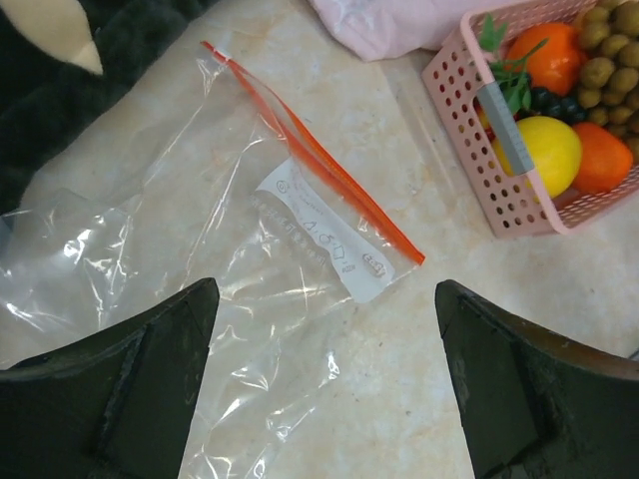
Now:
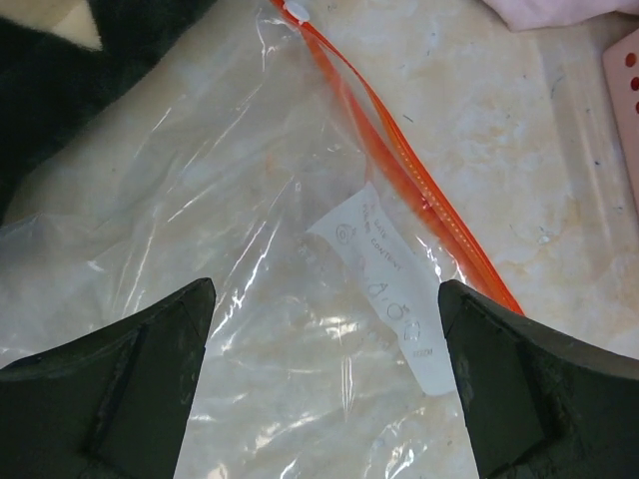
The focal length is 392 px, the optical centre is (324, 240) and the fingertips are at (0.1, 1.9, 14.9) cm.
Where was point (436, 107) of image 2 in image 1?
[326, 111]
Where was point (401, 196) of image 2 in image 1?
[313, 171]
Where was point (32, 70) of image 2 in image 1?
[56, 86]
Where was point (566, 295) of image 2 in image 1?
[435, 228]
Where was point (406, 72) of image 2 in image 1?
[301, 91]
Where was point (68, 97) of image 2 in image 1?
[78, 106]
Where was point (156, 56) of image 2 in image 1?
[133, 81]
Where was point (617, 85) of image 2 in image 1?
[433, 91]
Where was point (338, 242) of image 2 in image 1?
[279, 191]
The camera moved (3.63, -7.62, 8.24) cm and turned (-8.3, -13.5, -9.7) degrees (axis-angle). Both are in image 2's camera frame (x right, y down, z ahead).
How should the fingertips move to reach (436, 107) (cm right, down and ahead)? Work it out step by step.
Match in image 1: (326, 111)
Lens distortion: small
Corrected for the turn = (326, 111) rotated by (8.3, 13.5, 9.7) degrees = (453, 49)
Parallax in y = 49 - 107 = -58 px
Pixels from centre = 49 - 240 = -191 px
Depth = (focal length * move down - pixels from centre * move ahead) / parallax = (392 * (-7.62) - (-191) * 8.24) / (-58) = (-2987.04 - (-1573.84)) / (-58) = -1413.2 / (-58) = 24.4 cm
Right of the camera = (x - centre x) * depth / focal length = (436 - 324) * 24.4 / 392 = 7.0 cm
Down from the camera = (y - centre y) * depth / focal length = (107 - 240) * 24.4 / 392 = -8.3 cm
Offset = (right, down, depth) - fingertips = (7.0, -8.3, 24.4) - (0.1, 1.9, 14.9) = (6.9, -10.2, 9.5) cm
Between the fingers? no
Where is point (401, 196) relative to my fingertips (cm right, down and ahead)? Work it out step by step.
Match in image 1: (313, 171)
Lens distortion: small
Corrected for the turn = (313, 171) rotated by (8.3, 13.5, 9.7) degrees = (425, 115)
Parallax in y = 115 - 196 = -81 px
Pixels from centre = 115 - 240 = -125 px
Depth = (focal length * move down - pixels from centre * move ahead) / parallax = (392 * (-7.62) - (-125) * 8.24) / (-81) = (-2987.04 - (-1030)) / (-81) = -1957.04 / (-81) = 24.2 cm
Right of the camera = (x - centre x) * depth / focal length = (401 - 324) * 24.2 / 392 = 4.8 cm
Down from the camera = (y - centre y) * depth / focal length = (196 - 240) * 24.2 / 392 = -2.7 cm
Offset = (right, down, depth) - fingertips = (4.8, -2.7, 24.2) - (0.1, 1.9, 14.9) = (4.7, -4.6, 9.3) cm
Between the fingers? no
